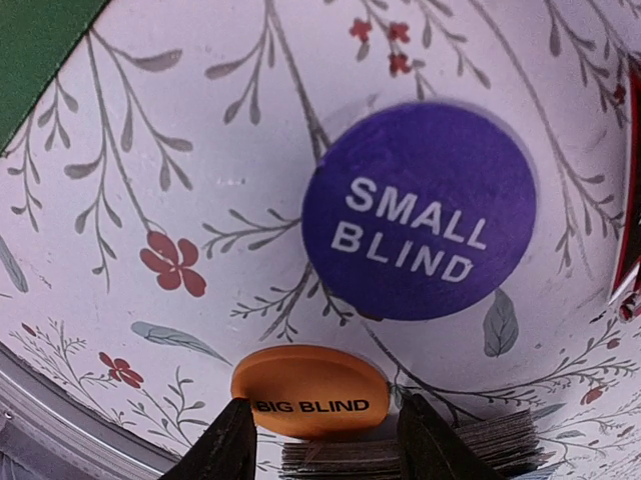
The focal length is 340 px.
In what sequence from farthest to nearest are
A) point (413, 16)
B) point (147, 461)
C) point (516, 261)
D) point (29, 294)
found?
point (147, 461)
point (29, 294)
point (516, 261)
point (413, 16)

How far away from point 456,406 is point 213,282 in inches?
3.35

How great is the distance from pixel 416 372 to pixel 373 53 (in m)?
0.080

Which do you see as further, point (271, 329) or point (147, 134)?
point (271, 329)

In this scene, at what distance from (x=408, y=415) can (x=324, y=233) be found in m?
0.060

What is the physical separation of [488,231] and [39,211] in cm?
11.3

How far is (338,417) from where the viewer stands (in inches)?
3.83

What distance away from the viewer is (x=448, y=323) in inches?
3.09

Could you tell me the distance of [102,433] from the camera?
0.152 meters

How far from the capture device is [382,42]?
0.050m

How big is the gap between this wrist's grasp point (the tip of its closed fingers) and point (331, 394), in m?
0.008

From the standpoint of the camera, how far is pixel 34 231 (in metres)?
0.076

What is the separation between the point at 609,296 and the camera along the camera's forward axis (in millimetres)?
71

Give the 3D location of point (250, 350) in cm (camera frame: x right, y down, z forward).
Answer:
(-1.9, 3.1, 8.8)

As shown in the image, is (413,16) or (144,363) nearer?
(413,16)

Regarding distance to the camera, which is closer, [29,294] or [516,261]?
[516,261]

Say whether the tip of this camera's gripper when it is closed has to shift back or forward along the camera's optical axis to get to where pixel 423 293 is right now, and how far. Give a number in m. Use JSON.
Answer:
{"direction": "back", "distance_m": 0.020}

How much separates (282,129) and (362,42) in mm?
21

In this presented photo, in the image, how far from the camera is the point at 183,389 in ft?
0.338

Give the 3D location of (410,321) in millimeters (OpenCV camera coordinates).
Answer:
(21, 20, 79)

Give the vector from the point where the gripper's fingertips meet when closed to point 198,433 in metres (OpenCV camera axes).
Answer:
(-0.053, 0.029, 0.027)

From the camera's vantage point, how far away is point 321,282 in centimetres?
7.5

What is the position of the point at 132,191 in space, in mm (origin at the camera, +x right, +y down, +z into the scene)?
(-42, -10, 67)

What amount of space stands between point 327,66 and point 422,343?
0.068 m

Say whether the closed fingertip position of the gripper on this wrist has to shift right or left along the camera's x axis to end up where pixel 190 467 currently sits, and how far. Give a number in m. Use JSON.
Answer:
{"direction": "left", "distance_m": 0.029}

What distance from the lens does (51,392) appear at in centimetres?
14.3

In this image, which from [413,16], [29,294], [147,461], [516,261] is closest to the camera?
[413,16]
